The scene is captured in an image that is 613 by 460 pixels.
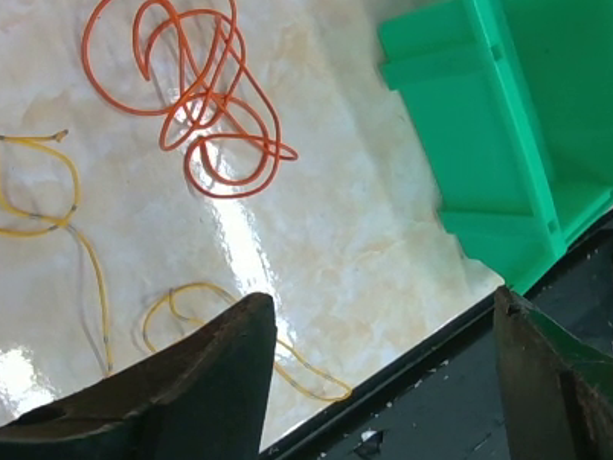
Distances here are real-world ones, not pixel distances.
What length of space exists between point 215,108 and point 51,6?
2.89 inches

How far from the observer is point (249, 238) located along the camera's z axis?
284 mm

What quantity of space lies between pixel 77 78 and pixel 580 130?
0.285 metres

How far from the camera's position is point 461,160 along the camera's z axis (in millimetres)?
309

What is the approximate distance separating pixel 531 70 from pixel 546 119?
33 millimetres

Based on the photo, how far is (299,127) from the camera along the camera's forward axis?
0.968 ft

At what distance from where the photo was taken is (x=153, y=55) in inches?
10.16

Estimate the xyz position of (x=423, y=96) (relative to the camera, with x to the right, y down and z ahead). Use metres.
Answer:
(0.062, -0.070, 0.309)

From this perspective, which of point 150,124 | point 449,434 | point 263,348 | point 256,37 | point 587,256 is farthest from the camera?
point 587,256

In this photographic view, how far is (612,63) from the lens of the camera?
0.319 meters

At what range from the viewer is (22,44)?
234mm

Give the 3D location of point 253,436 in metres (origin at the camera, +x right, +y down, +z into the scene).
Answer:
(-0.011, 0.044, 0.128)

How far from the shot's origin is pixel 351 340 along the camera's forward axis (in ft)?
1.039

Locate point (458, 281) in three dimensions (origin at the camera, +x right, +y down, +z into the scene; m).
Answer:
(0.093, 0.031, 0.355)

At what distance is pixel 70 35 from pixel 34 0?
17mm

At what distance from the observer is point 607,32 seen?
31.3cm

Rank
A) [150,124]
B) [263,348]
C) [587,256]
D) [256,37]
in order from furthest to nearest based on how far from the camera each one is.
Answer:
[587,256] > [256,37] > [150,124] > [263,348]

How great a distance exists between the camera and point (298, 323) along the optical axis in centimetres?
30.0

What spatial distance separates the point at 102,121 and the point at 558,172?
28.7cm

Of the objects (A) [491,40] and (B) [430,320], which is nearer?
(A) [491,40]

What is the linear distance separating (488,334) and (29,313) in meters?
0.259

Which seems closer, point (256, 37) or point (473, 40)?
point (473, 40)

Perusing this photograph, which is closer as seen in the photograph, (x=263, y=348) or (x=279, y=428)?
(x=263, y=348)
